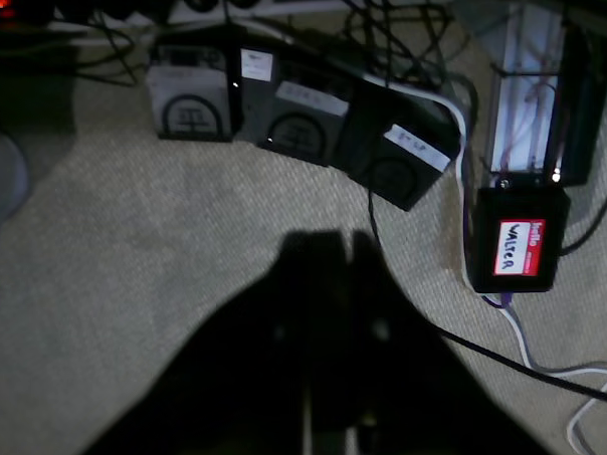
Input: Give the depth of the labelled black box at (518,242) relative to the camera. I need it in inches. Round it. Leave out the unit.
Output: 27
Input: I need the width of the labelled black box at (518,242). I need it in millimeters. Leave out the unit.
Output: 110
